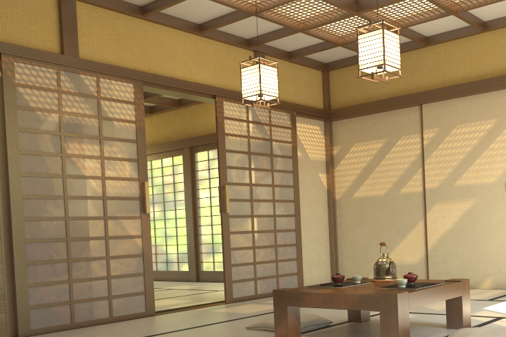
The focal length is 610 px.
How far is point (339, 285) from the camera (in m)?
4.442
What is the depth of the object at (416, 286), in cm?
412.1
